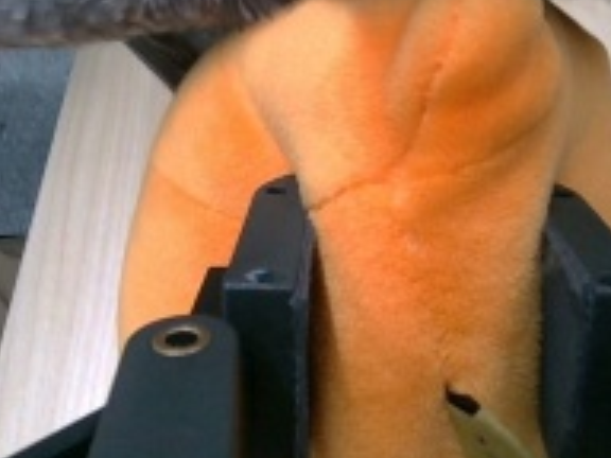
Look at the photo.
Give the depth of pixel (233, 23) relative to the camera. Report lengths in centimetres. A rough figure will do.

around 12 centimetres

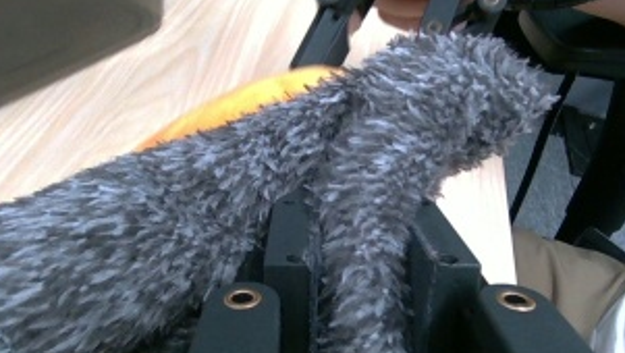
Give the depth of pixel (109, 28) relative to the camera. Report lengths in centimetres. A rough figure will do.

around 32 centimetres

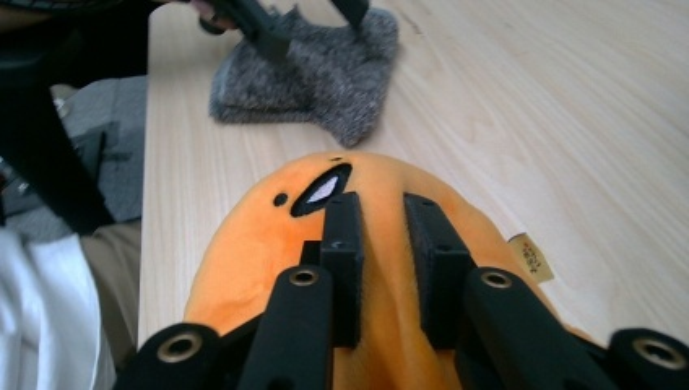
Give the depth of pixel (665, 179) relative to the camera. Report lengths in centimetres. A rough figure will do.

around 22 centimetres

